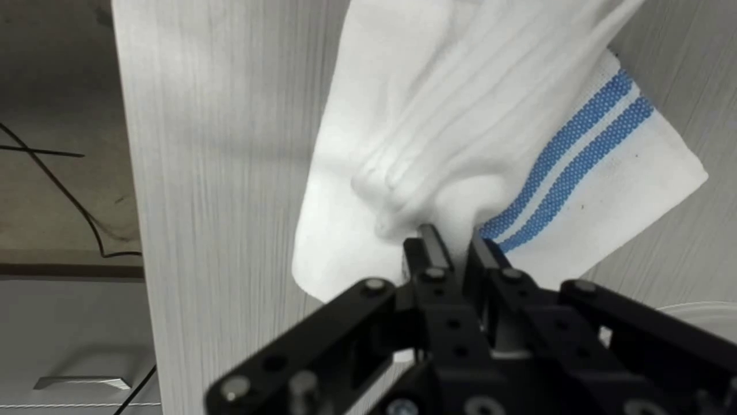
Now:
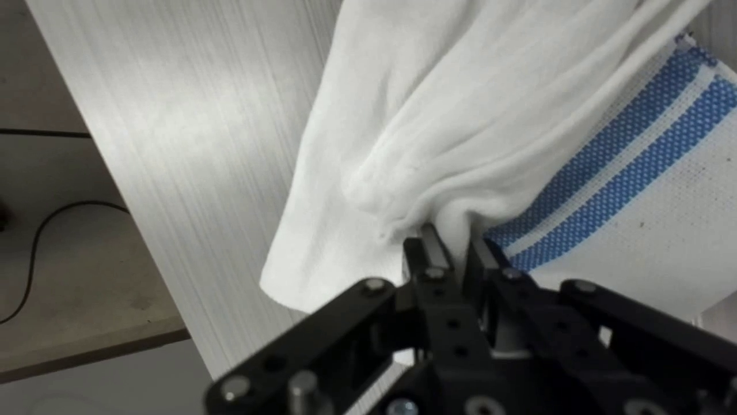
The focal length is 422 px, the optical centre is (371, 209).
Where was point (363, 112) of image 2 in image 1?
hidden
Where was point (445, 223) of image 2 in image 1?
moved
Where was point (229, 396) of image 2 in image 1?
on the gripper
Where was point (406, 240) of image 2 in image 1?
moved
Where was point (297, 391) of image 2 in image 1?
on the gripper
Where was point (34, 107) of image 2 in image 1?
out of view
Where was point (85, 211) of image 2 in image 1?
out of view
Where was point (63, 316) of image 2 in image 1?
out of view
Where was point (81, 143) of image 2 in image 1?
out of view
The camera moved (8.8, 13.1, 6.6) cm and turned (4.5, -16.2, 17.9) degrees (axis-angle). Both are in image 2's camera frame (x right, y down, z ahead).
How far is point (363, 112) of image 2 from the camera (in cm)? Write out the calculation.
Match in image 1: hidden, so can't triangulate
Estimated depth ~ 15.8 cm
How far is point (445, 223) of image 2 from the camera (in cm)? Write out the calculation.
Match in image 1: it moved, so can't triangulate
Estimated depth ~ 15.4 cm
